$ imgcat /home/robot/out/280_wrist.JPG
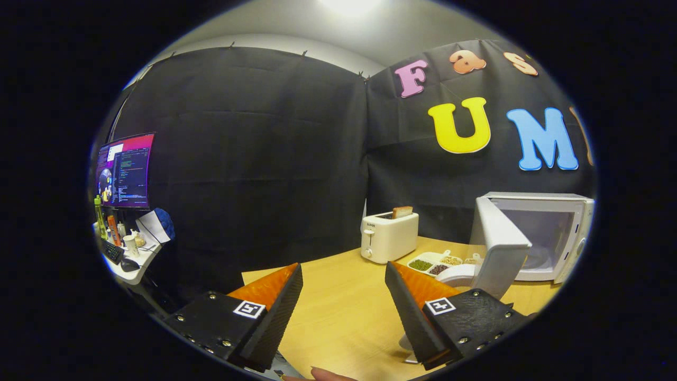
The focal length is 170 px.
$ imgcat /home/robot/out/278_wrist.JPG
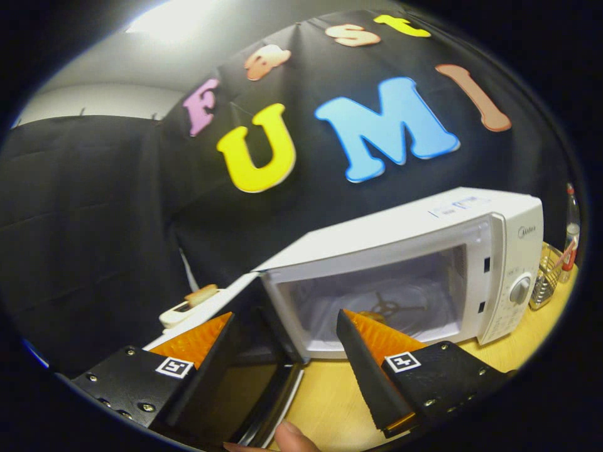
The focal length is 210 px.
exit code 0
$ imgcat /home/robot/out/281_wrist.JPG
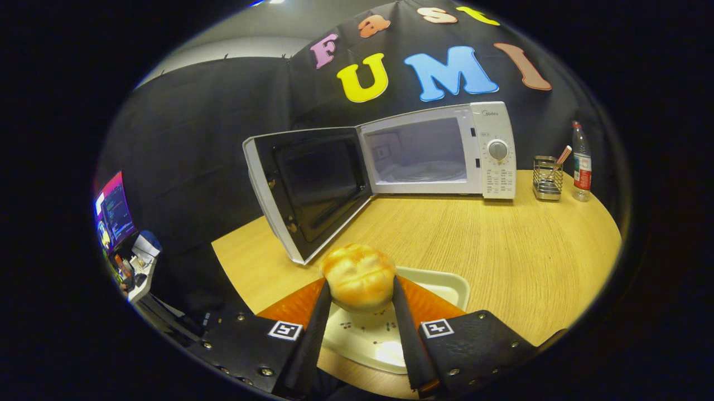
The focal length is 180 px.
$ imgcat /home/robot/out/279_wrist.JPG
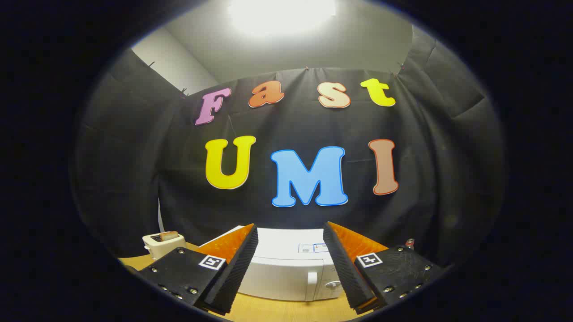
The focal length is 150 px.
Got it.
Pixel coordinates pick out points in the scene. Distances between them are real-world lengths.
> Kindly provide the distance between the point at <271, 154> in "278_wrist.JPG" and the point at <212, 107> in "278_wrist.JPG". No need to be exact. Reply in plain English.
The point at <212, 107> in "278_wrist.JPG" lies at a distance from the point at <271, 154> in "278_wrist.JPG" of about 17 inches.
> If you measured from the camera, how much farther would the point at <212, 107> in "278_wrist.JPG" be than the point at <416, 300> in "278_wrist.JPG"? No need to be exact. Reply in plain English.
Relative to the camera, the point at <212, 107> in "278_wrist.JPG" is deeper than the point at <416, 300> in "278_wrist.JPG" by 14 inches.
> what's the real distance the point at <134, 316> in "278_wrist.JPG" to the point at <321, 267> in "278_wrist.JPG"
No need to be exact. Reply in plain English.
The distance of the point at <134, 316> in "278_wrist.JPG" from the point at <321, 267> in "278_wrist.JPG" is about 31 inches.
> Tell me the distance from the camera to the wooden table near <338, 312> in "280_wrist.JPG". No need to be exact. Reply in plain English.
Seen from the camera, the wooden table near <338, 312> in "280_wrist.JPG" lies at a depth of 11 inches.
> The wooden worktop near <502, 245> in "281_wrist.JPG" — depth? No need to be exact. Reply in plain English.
The photo places the wooden worktop near <502, 245> in "281_wrist.JPG" at a depth of 8 inches.
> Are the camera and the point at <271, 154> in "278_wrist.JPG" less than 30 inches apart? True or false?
True.
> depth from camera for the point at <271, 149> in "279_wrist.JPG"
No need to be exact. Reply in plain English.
The camera sees the point at <271, 149> in "279_wrist.JPG" at a depth of 26 inches.
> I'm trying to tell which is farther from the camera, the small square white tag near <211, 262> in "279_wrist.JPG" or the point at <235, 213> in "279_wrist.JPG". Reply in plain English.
Between the small square white tag near <211, 262> in "279_wrist.JPG" and the point at <235, 213> in "279_wrist.JPG", the greater distance from the camera belongs to the point at <235, 213> in "279_wrist.JPG".
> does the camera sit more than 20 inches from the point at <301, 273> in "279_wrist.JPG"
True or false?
False.
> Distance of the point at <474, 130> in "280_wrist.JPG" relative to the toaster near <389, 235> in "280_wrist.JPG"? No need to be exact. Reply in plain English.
The real-world distance between the toaster near <389, 235> in "280_wrist.JPG" and the point at <474, 130> in "280_wrist.JPG" is approximately 24 inches.
